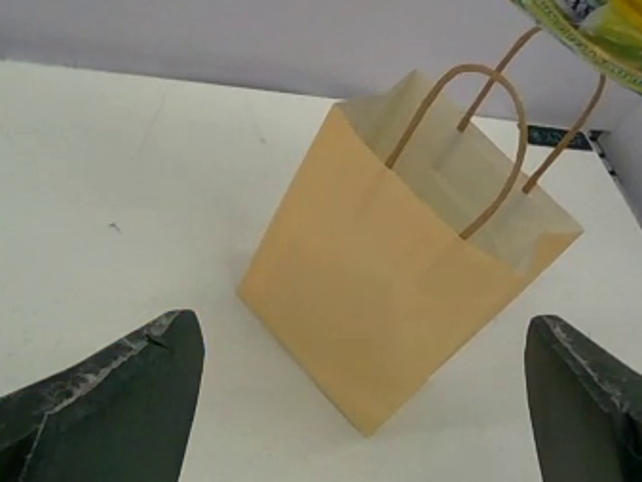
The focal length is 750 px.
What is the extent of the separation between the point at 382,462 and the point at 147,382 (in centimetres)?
44.3

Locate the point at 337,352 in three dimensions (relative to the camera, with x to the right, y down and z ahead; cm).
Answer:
(1.2, 7.7, 51.9)

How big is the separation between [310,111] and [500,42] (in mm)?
219

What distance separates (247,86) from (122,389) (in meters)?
0.66

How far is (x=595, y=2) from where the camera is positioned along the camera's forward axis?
0.31 m

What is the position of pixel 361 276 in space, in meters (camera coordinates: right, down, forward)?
(0.026, 0.022, 0.466)

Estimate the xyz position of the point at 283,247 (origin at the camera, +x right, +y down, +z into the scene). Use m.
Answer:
(-0.024, 0.005, 0.512)

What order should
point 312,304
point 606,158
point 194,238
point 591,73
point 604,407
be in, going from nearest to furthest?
point 604,407, point 312,304, point 194,238, point 591,73, point 606,158

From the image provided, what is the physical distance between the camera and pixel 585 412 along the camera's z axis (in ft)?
0.33

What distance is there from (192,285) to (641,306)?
468 millimetres

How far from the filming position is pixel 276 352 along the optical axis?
561 millimetres

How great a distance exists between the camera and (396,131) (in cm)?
44.2

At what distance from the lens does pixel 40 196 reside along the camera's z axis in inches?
22.44

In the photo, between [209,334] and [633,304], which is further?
[633,304]

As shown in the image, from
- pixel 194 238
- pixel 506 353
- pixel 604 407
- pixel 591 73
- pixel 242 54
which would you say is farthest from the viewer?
pixel 591 73

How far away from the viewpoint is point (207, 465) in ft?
1.61

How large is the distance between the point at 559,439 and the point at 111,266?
0.48 meters

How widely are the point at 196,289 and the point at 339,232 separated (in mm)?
155

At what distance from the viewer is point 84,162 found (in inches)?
23.77

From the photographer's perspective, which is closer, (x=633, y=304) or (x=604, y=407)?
(x=604, y=407)

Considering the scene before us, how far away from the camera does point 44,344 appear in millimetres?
503

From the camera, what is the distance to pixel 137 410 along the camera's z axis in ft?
0.38
